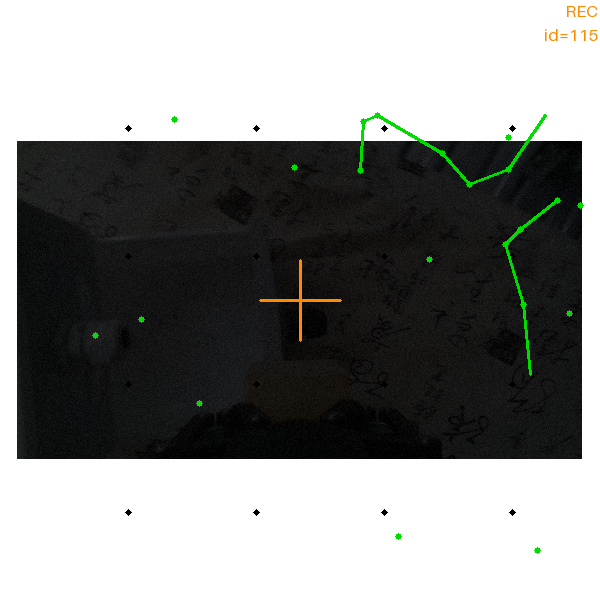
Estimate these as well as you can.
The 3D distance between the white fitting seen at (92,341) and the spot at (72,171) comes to twenty-five centimetres.
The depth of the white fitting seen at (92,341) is twenty-three centimetres.
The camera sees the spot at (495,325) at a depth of forty-one centimetres.
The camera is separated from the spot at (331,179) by thirty-eight centimetres.
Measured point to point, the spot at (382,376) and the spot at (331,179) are twenty centimetres apart.
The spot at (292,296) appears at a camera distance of forty centimetres.
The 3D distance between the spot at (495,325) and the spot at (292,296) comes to twenty-one centimetres.
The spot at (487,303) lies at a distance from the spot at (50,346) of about thirty-eight centimetres.
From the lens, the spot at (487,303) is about forty-one centimetres away.
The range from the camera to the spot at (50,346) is twenty-two centimetres.
